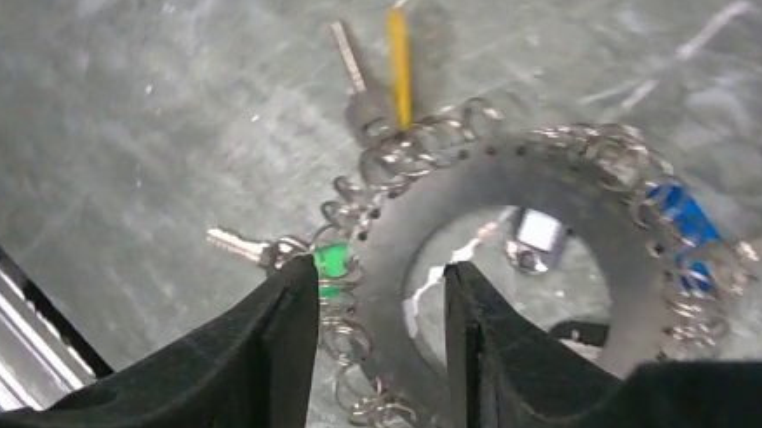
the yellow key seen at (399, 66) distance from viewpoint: 282 mm
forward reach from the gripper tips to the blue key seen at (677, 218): 80 mm
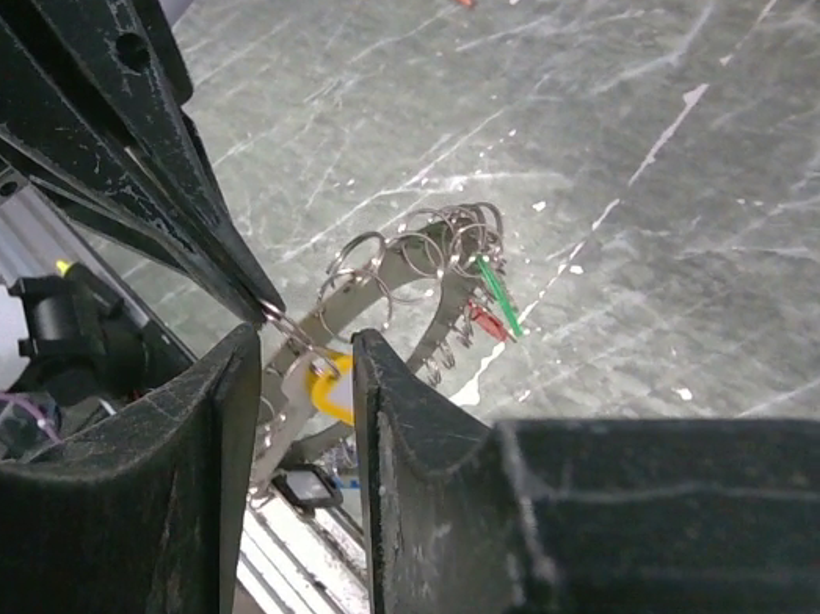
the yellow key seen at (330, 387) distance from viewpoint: 189 mm
